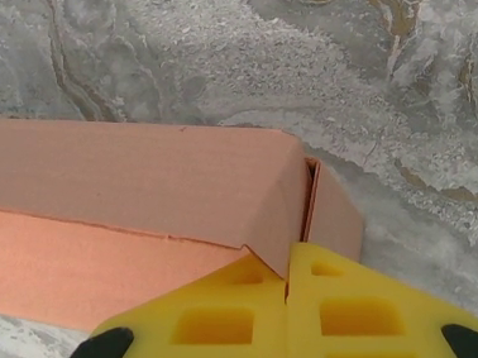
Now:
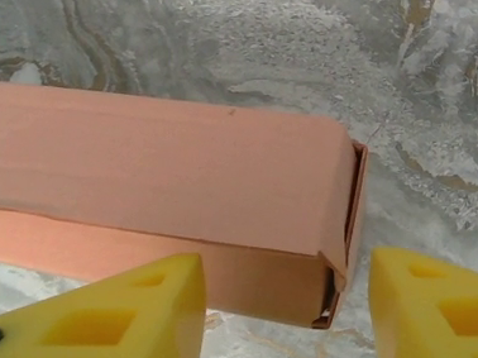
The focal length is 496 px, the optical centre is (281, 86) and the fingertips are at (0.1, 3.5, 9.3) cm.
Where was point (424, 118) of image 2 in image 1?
[421, 130]
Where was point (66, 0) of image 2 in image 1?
[55, 55]
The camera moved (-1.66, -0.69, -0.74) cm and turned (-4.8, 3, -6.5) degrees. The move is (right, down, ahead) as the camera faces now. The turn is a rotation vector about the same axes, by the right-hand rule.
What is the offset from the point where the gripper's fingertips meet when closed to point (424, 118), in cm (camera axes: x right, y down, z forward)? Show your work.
In image 1: (421, 130)
Lens distortion: small
Without the rotation = (421, 130) rotated by (4.8, -3, 6.5) degrees = (389, 102)
Shift in x = 389 − 424 = -35 px
Pixels from centre = 389 − 281 = 108 px
Depth = (focal length × move right − pixels from centre × move ahead) ÷ shift = (496 × (-1.66) − 108 × (-0.74)) ÷ (-35) = (-823.36 − (-79.92)) ÷ (-35) = -743.44 ÷ (-35) = 21.2 cm
Right of the camera = (x − centre x) × depth ÷ focal length = (424 − 281) × 21.2 ÷ 496 = 6.1 cm
Down from the camera = (y − centre y) × depth ÷ focal length = (118 − 86) × 21.2 ÷ 496 = 1.4 cm
Offset = (right, down, depth) − fingertips = (6.1, 1.4, 21.2) − (0.1, 3.5, 9.3) = (6.0, -2.1, 11.9) cm
Is that point where the fingertips would close? no
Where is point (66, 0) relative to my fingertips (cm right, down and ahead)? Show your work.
In image 1: (55, 55)
Lens distortion: small
Without the rotation = (55, 55) rotated by (4.8, -3, 6.5) degrees = (28, -16)
Shift in x = 28 − 66 = -38 px
Pixels from centre = 28 − 281 = -253 px
Depth = (focal length × move right − pixels from centre × move ahead) ÷ shift = (496 × (-1.66) − (-253) × (-0.74)) ÷ (-38) = (-823.36 − 187.22) ÷ (-38) = -1010.58 ÷ (-38) = 26.6 cm
Right of the camera = (x − centre x) × depth ÷ focal length = (66 − 281) × 26.6 ÷ 496 = -11.5 cm
Down from the camera = (y − centre y) × depth ÷ focal length = (0 − 86) × 26.6 ÷ 496 = -4.6 cm
Offset = (right, down, depth) − fingertips = (-11.5, -4.6, 26.6) − (0.1, 3.5, 9.3) = (-11.6, -8.1, 17.3) cm
Is that point where the fingertips would close? no
